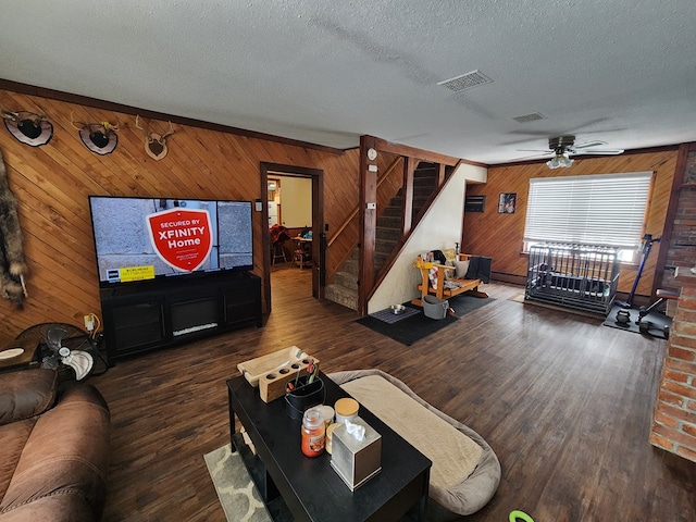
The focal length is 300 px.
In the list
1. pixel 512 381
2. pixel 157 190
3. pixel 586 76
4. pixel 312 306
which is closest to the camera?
pixel 586 76

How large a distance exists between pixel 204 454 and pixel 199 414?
408mm

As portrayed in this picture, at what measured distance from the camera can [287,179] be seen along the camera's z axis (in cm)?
810

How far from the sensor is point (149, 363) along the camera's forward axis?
287 centimetres

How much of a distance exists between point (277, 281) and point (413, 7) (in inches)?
213

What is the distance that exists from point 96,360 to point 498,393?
3.66 m

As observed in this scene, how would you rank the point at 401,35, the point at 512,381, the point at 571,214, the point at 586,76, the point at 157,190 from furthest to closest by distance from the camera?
the point at 571,214 → the point at 157,190 → the point at 512,381 → the point at 586,76 → the point at 401,35

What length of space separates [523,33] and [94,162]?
12.1 feet

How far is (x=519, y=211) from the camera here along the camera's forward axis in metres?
6.15

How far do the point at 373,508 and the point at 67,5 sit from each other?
2.65 meters

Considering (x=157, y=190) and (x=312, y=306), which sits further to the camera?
(x=312, y=306)

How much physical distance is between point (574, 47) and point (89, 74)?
3.34 metres

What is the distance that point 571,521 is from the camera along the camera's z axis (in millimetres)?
1482

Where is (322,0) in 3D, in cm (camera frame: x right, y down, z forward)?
(-12, -123, 140)

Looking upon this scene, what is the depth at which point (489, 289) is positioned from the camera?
5.84m

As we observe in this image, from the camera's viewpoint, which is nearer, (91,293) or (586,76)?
(586,76)

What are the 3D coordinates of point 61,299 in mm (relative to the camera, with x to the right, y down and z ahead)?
(-2805, 378, 2891)

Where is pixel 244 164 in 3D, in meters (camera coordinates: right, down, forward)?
(-1.35, -1.25, 3.83)

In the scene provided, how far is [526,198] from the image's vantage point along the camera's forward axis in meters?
6.03

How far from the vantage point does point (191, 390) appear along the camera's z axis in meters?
2.47

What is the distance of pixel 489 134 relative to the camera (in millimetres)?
3799

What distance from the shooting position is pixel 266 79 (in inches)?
89.0

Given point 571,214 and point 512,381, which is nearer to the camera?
point 512,381
